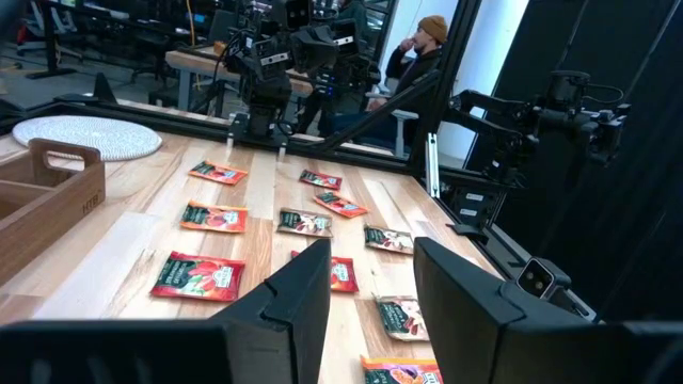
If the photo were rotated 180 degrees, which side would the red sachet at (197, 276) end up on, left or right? Right.
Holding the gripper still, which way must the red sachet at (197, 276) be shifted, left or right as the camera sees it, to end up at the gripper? Right.
